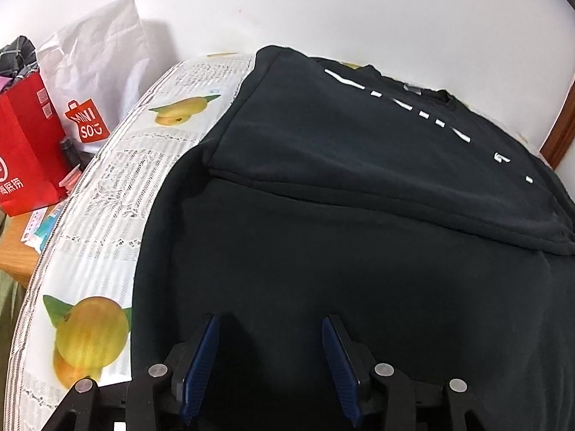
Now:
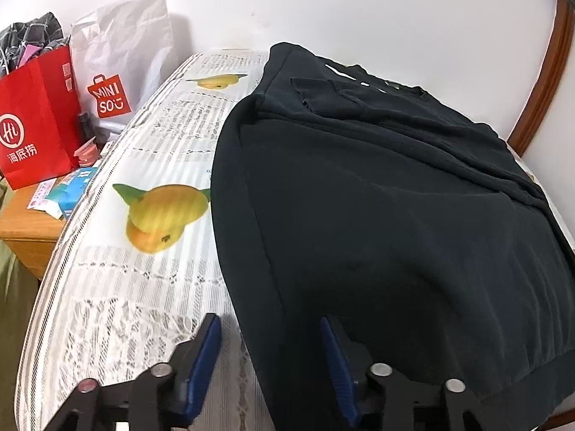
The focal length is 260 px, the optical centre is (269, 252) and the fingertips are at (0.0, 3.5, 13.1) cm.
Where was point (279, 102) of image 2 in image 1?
[236, 154]
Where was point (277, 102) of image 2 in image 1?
[234, 154]
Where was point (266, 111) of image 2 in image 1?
[218, 168]
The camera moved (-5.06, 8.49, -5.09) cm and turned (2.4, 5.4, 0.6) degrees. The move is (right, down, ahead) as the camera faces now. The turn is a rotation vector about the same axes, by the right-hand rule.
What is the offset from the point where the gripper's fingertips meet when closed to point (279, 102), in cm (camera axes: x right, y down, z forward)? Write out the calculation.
In image 1: (236, 154)
Lens distortion: noticeable, but triangulation still works here
With the camera's turn undone = (236, 154) rotated by (-2.4, -5.4, -0.6) degrees = (210, 165)
Parallax in x = 210 - 279 = -69 px
Pixels from centre = 210 - 269 = -59 px
Depth = (focal length × move right - pixels from centre × move ahead) / parallax = (260 × (-5.06) - (-59) × (-5.09)) / (-69) = (-1315.6 - 300.31) / (-69) = -1615.91 / (-69) = 23.4 cm
Right of the camera ≈ 1.0 cm
Down from the camera ≈ -15.3 cm
From the fingertips = (right, down, depth) - fingertips = (1.0, -15.3, 23.4) - (0.0, 3.5, 13.1) = (1.0, -18.8, 10.3) cm
Would the fingertips close on that exact spot? no
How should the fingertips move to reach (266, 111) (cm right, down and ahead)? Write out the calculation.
In image 1: (218, 168)
Lens distortion: noticeable, but triangulation still works here
With the camera's turn undone = (218, 168) rotated by (-2.4, -5.4, -0.6) degrees = (192, 179)
Parallax in x = 192 - 266 = -74 px
Pixels from centre = 192 - 269 = -77 px
Depth = (focal length × move right - pixels from centre × move ahead) / parallax = (260 × (-5.06) - (-77) × (-5.09)) / (-74) = (-1315.6 - 391.93) / (-74) = -1707.53 / (-74) = 23.1 cm
Right of the camera ≈ -0.3 cm
Down from the camera ≈ -14.0 cm
From the fingertips = (right, down, depth) - fingertips = (-0.3, -14.0, 23.1) - (0.0, 3.5, 13.1) = (-0.3, -17.5, 10.0) cm
Would the fingertips close on that exact spot? no
